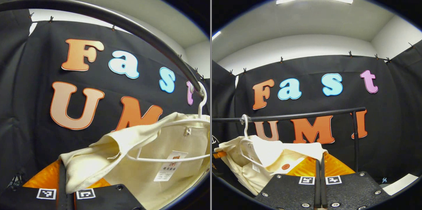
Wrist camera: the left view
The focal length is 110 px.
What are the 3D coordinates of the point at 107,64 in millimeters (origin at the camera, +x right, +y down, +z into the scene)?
(34, -323, 749)

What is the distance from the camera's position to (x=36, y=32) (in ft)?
2.201

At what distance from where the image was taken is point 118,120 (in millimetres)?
695

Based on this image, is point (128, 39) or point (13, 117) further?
point (128, 39)

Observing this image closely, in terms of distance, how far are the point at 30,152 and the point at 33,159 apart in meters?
0.090

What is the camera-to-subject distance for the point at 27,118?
23.00 inches

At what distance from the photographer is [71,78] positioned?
0.676 m

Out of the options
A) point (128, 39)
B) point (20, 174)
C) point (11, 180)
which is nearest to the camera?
point (11, 180)

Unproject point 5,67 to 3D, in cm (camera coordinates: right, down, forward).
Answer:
(-54.5, -26.8, 41.0)

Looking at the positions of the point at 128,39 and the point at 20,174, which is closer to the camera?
the point at 20,174

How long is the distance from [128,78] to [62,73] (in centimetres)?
46.0

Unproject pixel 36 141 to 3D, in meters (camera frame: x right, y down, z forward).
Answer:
(-0.475, 0.311, 0.639)

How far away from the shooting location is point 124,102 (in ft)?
2.301

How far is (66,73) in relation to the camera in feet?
2.219

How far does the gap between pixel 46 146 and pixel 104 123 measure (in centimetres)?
44.1

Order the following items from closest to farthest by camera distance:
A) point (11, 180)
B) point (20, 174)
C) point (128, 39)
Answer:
1. point (11, 180)
2. point (20, 174)
3. point (128, 39)

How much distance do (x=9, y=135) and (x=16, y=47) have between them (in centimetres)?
70.5

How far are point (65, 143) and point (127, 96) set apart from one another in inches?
21.21

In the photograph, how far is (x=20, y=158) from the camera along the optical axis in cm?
53.5

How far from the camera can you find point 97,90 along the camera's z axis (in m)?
0.686

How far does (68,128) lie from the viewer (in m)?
0.661

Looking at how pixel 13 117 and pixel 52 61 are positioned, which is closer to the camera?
pixel 13 117

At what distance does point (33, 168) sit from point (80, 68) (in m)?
0.982
